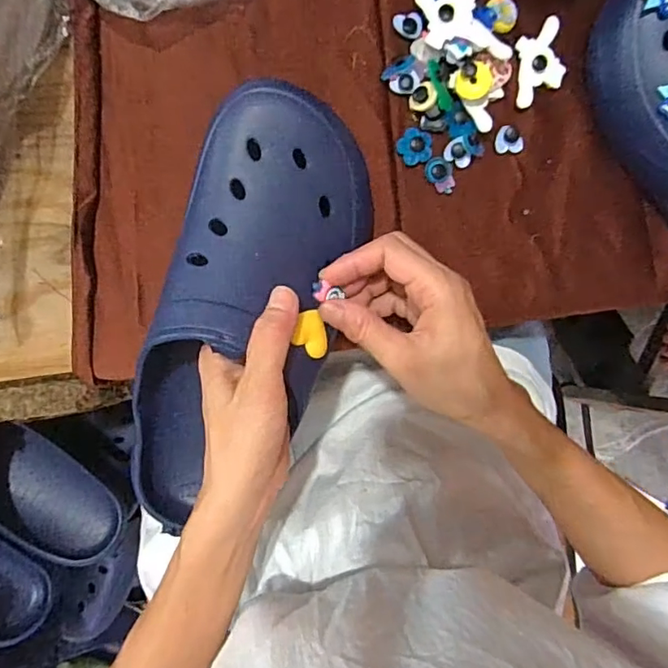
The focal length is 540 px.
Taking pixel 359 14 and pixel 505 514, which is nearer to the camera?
pixel 359 14

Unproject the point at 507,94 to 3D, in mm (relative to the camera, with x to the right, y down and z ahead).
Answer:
(125, -173, 387)

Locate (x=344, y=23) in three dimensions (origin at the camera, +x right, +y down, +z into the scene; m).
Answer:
(0.007, -0.217, 0.375)

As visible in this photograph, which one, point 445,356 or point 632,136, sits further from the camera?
point 632,136

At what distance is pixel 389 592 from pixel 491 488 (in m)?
0.17

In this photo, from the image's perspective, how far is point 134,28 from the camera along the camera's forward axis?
1.175 feet

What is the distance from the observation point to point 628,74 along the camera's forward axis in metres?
0.36

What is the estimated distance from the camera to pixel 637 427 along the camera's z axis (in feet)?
3.75

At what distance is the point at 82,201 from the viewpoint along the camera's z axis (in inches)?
14.16

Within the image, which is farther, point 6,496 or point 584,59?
point 6,496

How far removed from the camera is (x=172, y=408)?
359mm

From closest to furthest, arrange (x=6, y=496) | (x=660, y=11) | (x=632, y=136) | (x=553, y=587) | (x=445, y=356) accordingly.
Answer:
(x=445, y=356)
(x=660, y=11)
(x=632, y=136)
(x=553, y=587)
(x=6, y=496)

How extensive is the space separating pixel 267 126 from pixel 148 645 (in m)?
0.30

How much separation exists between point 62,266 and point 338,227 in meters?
0.19

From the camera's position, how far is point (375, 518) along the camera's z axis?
0.41 m

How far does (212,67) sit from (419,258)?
206 mm

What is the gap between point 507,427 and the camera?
30.4cm

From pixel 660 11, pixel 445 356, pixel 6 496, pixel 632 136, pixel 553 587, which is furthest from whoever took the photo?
pixel 6 496

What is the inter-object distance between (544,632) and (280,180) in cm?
28.1

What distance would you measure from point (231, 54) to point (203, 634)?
0.37 m

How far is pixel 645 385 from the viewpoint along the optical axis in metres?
0.97

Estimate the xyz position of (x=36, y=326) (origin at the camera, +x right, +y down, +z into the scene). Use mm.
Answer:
(-204, -5, 366)

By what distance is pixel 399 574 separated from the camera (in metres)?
0.36
